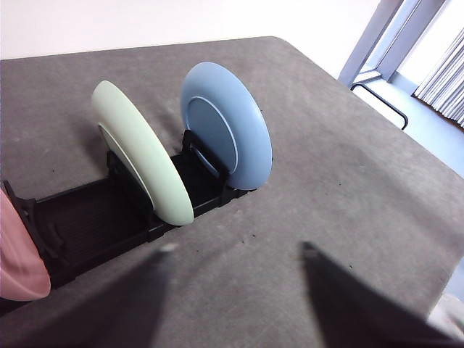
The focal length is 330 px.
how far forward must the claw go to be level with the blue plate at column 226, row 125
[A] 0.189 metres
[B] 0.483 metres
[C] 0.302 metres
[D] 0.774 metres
C
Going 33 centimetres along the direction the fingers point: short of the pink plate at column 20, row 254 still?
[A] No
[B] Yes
A
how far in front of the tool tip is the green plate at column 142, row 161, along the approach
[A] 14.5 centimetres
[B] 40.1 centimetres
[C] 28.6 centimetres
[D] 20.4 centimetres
D
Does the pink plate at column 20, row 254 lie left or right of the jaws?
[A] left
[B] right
A
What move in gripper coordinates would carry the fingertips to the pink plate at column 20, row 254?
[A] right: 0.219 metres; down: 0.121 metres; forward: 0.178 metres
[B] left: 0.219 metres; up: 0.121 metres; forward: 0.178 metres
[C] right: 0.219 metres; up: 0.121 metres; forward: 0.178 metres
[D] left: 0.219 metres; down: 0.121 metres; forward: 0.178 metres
D
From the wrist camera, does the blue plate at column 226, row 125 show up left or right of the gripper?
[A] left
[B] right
A
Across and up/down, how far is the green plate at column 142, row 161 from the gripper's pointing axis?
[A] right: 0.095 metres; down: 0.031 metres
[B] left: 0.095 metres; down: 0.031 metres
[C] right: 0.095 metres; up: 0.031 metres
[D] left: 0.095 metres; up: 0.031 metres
B
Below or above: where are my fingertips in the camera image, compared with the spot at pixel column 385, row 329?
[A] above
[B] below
A
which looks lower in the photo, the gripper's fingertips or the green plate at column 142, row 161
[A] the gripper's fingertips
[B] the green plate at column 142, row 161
A
